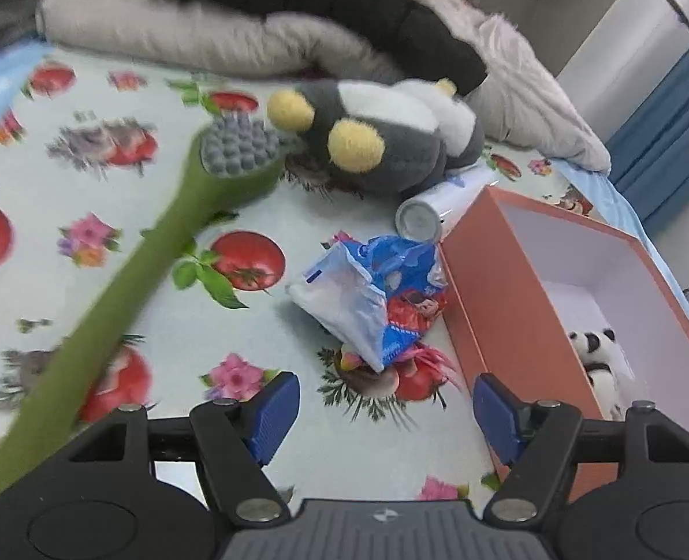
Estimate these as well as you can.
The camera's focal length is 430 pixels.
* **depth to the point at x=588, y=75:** 176.2 cm
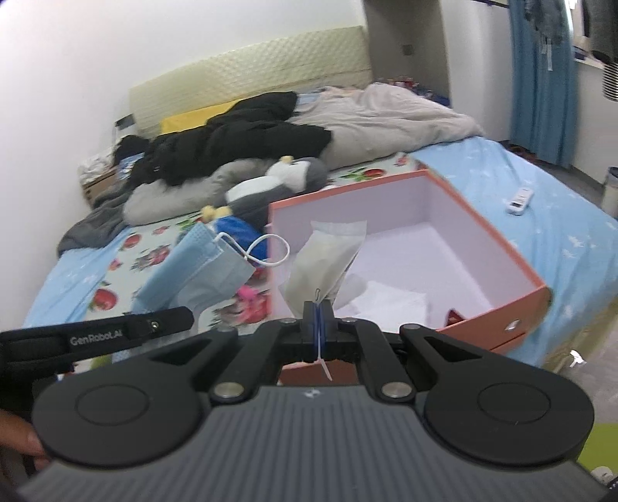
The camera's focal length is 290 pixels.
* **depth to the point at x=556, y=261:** 38.9 cm
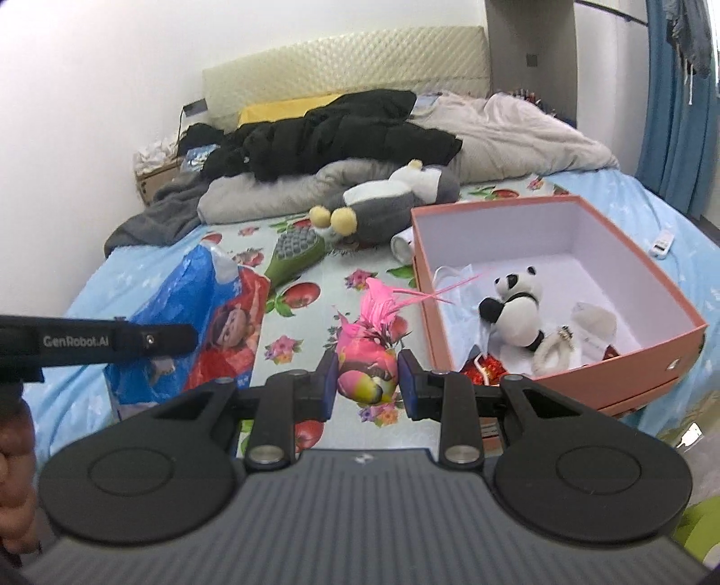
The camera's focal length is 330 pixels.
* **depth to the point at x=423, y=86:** 182.7 cm
